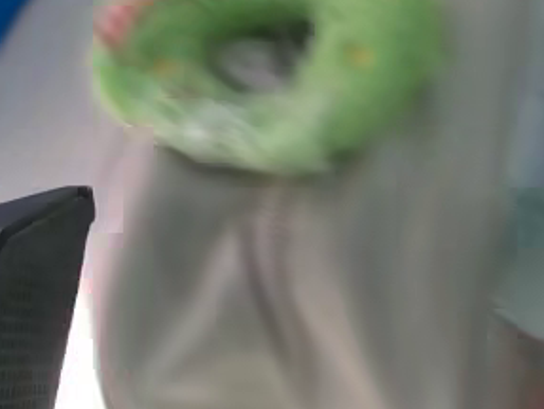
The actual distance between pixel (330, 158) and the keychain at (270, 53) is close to 1.3 inches.
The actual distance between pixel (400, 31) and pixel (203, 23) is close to 1.9 inches.
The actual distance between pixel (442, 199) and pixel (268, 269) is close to 1.5 inches.
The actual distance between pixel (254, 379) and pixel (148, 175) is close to 2.0 inches.
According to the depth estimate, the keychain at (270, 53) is 6.6 inches from the camera.
